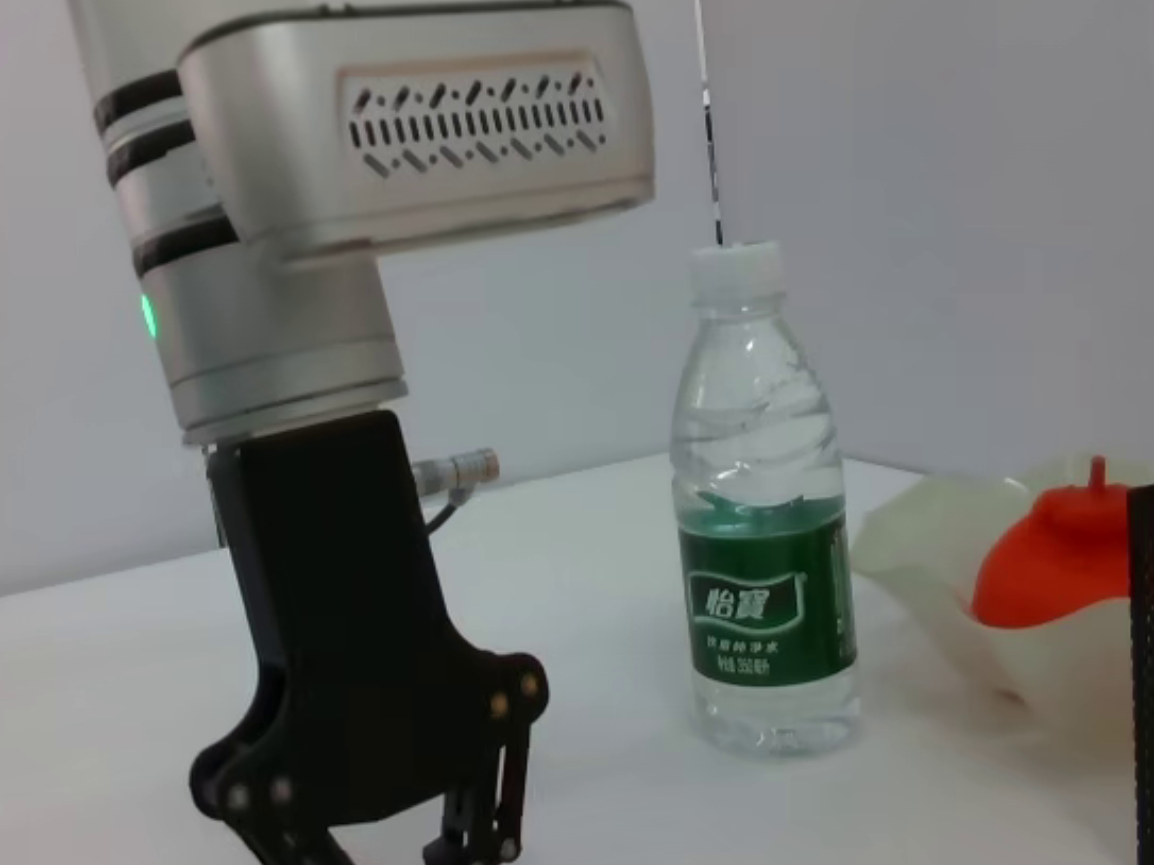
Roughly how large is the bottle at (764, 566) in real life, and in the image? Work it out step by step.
Real size ≈ 17.5 cm
Opposite edges: (740, 247), (779, 756)
Size in the image = √((779 − 740)² + (756 − 247)²) = 510 px
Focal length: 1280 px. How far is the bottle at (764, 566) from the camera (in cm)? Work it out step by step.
Distance = focal length × real size ÷ size in the image = 1280 × 17.5 ÷ 510 = 43.9 cm
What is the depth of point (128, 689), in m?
0.612
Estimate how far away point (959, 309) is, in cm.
77.2
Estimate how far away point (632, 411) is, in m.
0.994
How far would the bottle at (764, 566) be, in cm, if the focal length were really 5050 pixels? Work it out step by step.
Distance = focal length × real size ÷ size in the image = 5050 × 17.5 ÷ 510 = 173.3 cm
